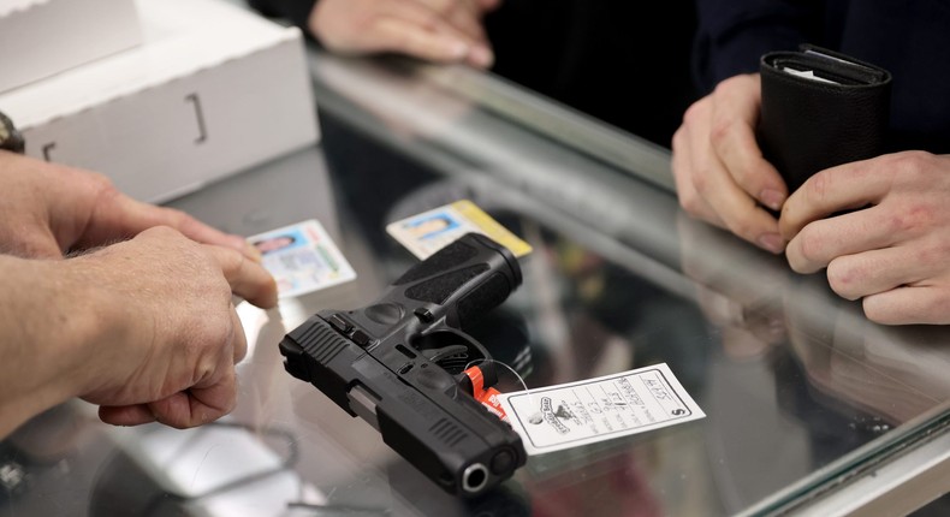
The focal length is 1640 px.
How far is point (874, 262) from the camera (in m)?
1.01
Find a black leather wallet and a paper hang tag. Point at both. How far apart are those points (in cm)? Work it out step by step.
Black leather wallet: pixel (820, 111), depth ~ 101.4 cm
Paper hang tag: pixel (599, 409), depth ~ 96.1 cm
Gap across the image ~ 22.9 cm
Depth gap = 101.4 - 96.1 = 5.3 cm
Straight-line distance = sqrt(gap across the image**2 + depth gap**2) = sqrt(22.9**2 + 5.3**2) = 23.5 cm
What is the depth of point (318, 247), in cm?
114.9
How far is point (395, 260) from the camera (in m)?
1.13
